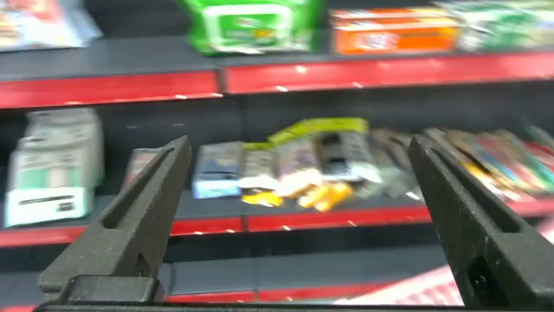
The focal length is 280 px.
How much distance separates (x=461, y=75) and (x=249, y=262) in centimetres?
89.3

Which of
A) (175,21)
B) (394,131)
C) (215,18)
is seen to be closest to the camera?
(215,18)

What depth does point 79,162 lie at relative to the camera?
0.790 meters

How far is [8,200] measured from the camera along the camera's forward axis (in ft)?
2.673

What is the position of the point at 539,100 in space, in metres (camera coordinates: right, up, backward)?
(0.818, 0.176, -0.872)

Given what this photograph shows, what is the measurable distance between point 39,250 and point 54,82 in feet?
3.269

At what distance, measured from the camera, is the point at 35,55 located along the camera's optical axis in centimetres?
49.7

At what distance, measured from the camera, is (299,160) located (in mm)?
777

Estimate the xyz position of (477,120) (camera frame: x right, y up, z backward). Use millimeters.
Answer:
(653, 122, -912)

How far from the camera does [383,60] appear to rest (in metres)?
0.440

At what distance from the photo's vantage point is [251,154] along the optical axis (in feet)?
2.847

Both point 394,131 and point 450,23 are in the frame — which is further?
point 394,131

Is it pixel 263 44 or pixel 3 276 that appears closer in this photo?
pixel 263 44

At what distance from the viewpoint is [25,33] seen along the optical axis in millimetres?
488

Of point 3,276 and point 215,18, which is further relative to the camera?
point 3,276

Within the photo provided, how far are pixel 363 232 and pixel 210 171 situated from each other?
653 millimetres

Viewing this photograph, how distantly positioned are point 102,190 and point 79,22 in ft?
1.600

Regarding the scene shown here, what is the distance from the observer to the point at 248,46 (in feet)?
1.461

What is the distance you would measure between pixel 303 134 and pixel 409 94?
0.347 meters

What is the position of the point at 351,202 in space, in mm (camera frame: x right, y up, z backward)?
(191, -118, -732)

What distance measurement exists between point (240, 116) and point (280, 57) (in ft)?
1.599

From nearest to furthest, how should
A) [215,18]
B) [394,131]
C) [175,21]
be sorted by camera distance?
1. [215,18]
2. [175,21]
3. [394,131]

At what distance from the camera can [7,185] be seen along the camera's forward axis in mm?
863
